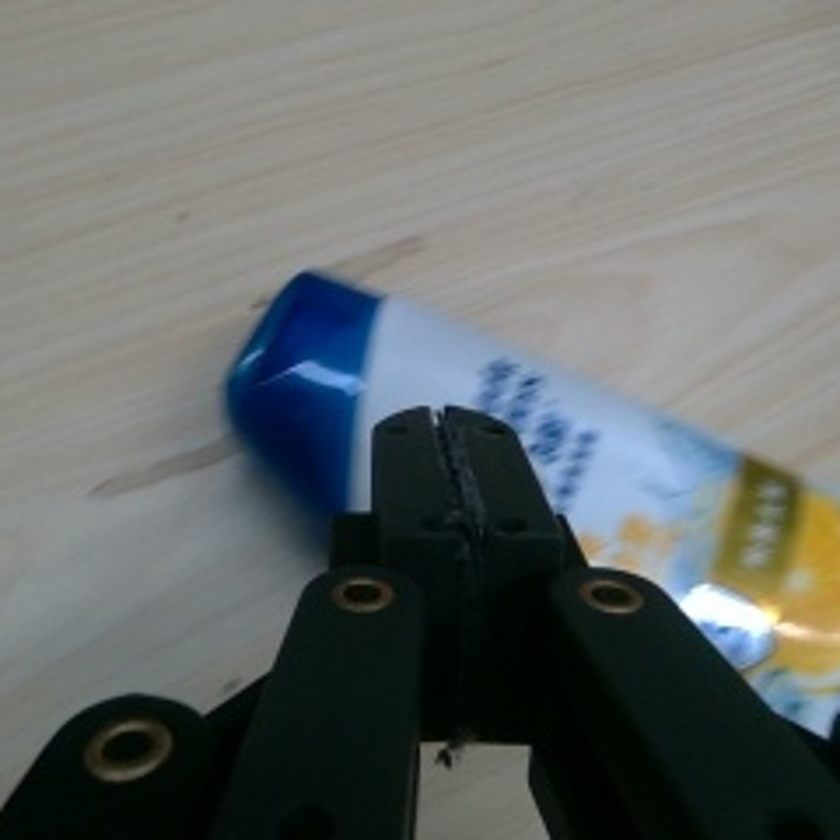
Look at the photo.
how long the blue cap located at <295, 379> in real life 4.4 cm
Checking: how far is the blue cap located at <295, 379> from my camera right now? 15.2 cm
is the blue cap located at <295, 379> thinner than 4 cm across yes
